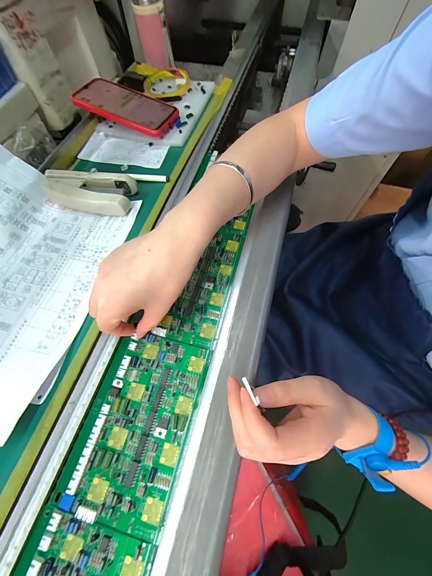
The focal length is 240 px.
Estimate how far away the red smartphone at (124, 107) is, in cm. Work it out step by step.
Edges: (78, 89), (172, 126)
Actual span across the line of sight ≈ 16.7 cm
Span in the image = √((172 − 78)² + (126 − 89)²) = 101 px
Distance = focal length × actual span / span in the image = 240 × 16.7 / 101 = 39.7 cm
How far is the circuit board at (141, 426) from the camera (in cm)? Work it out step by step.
Edges: (158, 336), (103, 524)
Actual span across the line of sight ≈ 18.5 cm
Span in the image = √((158 − 103)² + (524 − 336)²) = 196 px
Distance = focal length × actual span / span in the image = 240 × 18.5 / 196 = 22.7 cm
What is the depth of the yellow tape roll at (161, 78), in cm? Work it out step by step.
Edges: (143, 87), (190, 81)
Actual span across the line of sight ≈ 8.6 cm
Span in the image = √((190 − 143)² + (87 − 81)²) = 47 px
Distance = focal length × actual span / span in the image = 240 × 8.6 / 47 = 43.9 cm
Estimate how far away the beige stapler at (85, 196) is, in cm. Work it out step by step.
Edges: (45, 186), (137, 192)
Actual span across the line of sight ≈ 12.3 cm
Span in the image = √((137 − 45)² + (192 − 186)²) = 92 px
Distance = focal length × actual span / span in the image = 240 × 12.3 / 92 = 32.1 cm
